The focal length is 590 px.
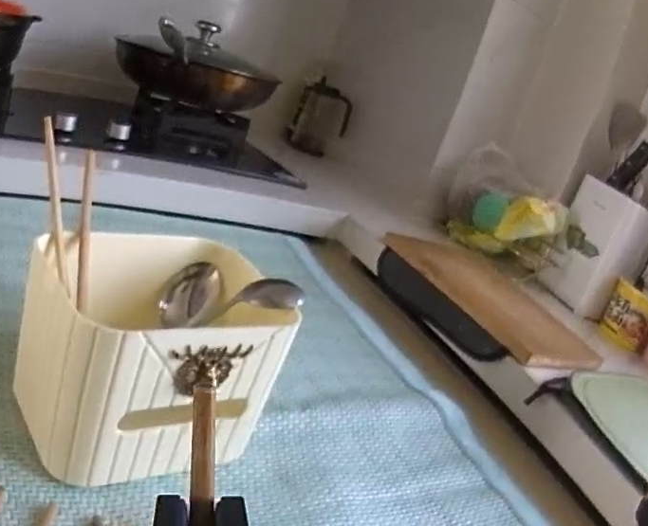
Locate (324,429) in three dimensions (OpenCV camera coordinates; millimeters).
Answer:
(3, 148, 511)

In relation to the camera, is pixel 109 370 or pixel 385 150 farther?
pixel 385 150

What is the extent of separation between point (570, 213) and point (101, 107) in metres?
0.963

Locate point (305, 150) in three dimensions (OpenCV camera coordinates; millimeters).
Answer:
(-40, -277, 1428)

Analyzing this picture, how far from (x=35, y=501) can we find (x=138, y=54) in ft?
2.749

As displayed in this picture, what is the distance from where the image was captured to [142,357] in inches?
12.32

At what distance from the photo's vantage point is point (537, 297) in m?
1.038

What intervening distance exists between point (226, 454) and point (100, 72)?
1092 mm

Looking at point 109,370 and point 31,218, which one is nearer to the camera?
point 109,370

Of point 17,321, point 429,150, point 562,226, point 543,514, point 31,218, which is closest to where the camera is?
point 17,321

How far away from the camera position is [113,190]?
30.35 inches

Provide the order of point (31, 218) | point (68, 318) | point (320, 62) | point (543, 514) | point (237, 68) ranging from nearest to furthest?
1. point (68, 318)
2. point (543, 514)
3. point (31, 218)
4. point (237, 68)
5. point (320, 62)

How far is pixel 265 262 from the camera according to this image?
0.807 m

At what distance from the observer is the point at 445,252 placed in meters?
0.931

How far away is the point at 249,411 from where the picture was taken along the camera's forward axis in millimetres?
400

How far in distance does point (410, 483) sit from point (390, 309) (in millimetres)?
384

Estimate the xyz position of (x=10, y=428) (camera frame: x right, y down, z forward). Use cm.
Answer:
(-21.6, 11.2, 35.3)

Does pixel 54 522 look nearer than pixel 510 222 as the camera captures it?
Yes

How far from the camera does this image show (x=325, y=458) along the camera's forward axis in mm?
475

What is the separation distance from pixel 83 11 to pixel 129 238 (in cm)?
98.2

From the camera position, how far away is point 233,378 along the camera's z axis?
0.369 meters

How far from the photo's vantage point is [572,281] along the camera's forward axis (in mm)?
1087

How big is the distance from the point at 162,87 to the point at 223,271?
2.094 ft
